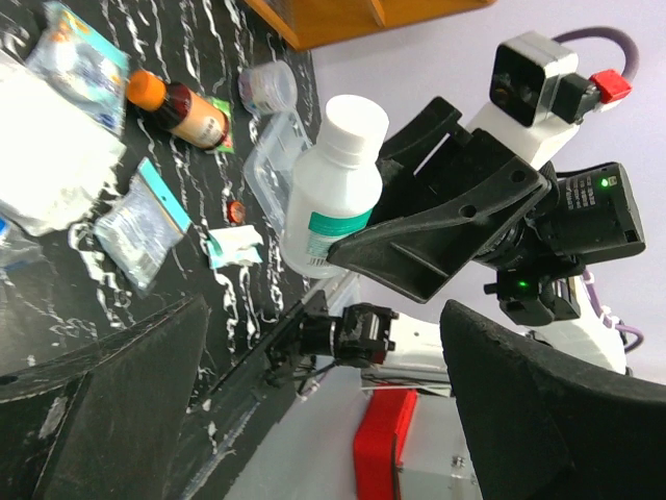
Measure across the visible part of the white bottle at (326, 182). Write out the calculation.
True span: about 4.2 cm
Edge pixels: (294, 166), (373, 206)
Span in the image = sqrt((373 - 294)^2 + (206 - 166)^2) = 89 px
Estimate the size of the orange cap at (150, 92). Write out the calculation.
True span: about 3.0 cm
Edge pixels: (129, 82), (163, 99)
Span in the image = sqrt((163 - 129)^2 + (99 - 82)^2) = 38 px
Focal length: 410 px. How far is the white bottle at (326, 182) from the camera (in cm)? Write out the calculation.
Depth = focal length * true span / span in the image = 410 * 4.2 / 89 = 19.3 cm
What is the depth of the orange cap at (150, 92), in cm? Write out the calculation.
Depth = focal length * true span / span in the image = 410 * 3.0 / 38 = 32.4 cm
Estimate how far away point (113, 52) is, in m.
0.326
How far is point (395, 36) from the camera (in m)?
0.703
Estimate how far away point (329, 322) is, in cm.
60.8
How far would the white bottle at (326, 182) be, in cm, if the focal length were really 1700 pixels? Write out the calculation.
Depth = focal length * true span / span in the image = 1700 * 4.2 / 89 = 80.2 cm
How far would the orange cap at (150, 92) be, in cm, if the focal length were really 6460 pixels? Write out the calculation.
Depth = focal length * true span / span in the image = 6460 * 3.0 / 38 = 510.0 cm
